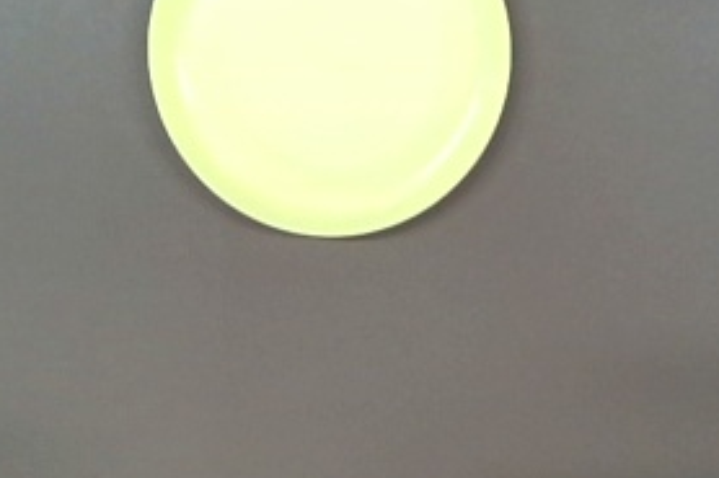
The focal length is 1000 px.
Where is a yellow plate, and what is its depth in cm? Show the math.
Position in the image: (329, 50)
Edge pixels: (146, 50), (510, 50)
Span in the image = 510 - 146 = 364 px
True span ~ 18.8 cm
Depth = focal length * true span / span in the image = 1000 * 18.8 / 364 = 51.6 cm
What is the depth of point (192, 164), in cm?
53.1
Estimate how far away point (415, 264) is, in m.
0.553
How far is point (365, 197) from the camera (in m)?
0.540
